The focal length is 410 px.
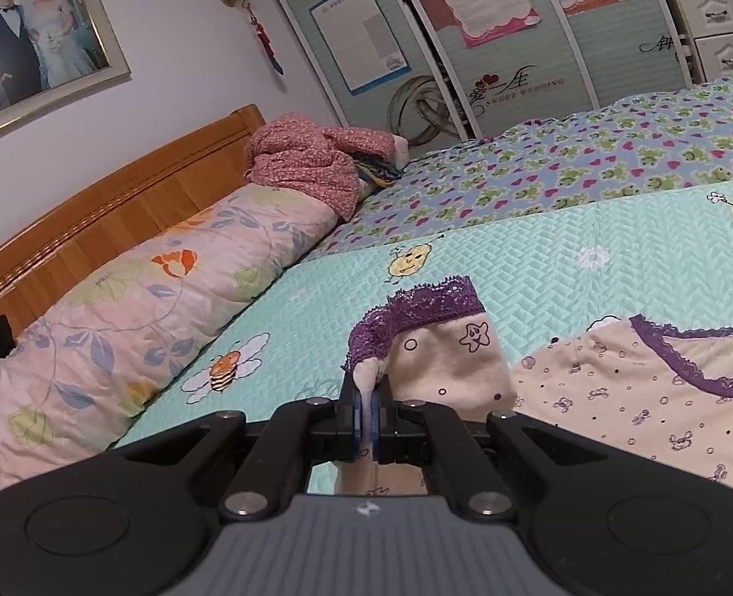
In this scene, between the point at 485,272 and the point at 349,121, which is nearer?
the point at 485,272

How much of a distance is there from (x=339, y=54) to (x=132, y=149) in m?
1.344

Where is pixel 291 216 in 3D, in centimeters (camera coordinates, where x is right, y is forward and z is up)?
(-19.3, 102.9, 20.7)

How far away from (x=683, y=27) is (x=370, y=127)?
1.877 meters

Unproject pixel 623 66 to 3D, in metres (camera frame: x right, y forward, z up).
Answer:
(1.240, 1.471, 1.107)

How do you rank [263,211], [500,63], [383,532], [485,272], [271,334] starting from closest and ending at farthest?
1. [383,532]
2. [485,272]
3. [271,334]
4. [263,211]
5. [500,63]

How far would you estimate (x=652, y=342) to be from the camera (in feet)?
0.974

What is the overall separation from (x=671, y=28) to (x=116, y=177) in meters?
2.437

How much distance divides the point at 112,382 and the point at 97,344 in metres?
0.073

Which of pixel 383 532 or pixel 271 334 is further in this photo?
pixel 271 334

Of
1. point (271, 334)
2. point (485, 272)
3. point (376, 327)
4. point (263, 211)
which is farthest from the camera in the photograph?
point (263, 211)

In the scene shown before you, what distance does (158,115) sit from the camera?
56.73 inches

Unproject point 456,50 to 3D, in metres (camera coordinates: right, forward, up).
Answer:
(0.460, 1.816, 1.268)

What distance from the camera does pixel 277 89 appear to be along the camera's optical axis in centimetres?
198.8

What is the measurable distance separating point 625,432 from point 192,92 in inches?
76.00

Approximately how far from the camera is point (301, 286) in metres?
0.853

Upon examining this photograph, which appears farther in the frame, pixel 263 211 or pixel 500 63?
pixel 500 63

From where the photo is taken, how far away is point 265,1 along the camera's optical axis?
6.317ft

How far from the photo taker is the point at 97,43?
1.179m

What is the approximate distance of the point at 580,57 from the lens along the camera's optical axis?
1548 mm

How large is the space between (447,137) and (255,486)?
2325 millimetres

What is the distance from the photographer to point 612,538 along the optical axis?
0.045m

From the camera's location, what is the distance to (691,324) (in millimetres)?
292
